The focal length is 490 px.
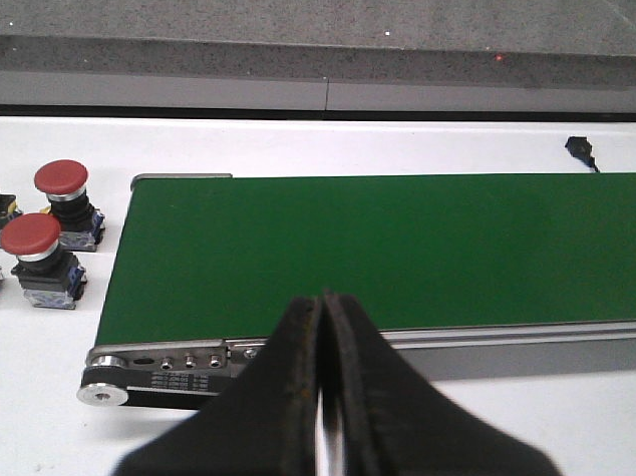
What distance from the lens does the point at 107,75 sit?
20.69 inches

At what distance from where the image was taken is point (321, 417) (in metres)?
0.105

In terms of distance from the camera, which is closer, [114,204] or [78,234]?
[78,234]

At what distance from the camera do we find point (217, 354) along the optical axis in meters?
0.304

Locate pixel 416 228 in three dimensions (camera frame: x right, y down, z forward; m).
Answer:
(0.076, -0.007, 0.379)

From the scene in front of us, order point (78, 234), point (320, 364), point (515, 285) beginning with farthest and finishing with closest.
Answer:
point (78, 234)
point (515, 285)
point (320, 364)

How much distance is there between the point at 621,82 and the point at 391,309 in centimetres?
45.2

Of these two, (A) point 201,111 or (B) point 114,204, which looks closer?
(B) point 114,204

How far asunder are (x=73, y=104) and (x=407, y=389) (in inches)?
22.95

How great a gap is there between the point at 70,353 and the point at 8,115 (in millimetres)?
330

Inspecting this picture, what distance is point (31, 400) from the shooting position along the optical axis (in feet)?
1.114

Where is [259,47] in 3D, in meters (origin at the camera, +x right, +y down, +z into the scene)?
(-0.061, -0.199, 0.507)

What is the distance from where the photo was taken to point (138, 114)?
1.856 ft

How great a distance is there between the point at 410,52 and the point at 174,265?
34.6 centimetres

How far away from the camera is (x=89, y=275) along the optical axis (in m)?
0.412

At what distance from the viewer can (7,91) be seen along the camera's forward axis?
21.04 inches

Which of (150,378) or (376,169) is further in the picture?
(376,169)

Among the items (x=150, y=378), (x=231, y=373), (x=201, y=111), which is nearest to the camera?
(x=150, y=378)

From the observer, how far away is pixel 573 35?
56.6cm

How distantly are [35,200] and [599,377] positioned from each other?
504 mm

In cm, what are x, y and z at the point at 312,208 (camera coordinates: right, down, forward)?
(-0.4, -2.3, 38.6)

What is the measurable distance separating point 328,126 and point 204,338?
34.3 cm

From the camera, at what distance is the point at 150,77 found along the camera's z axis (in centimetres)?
53.0
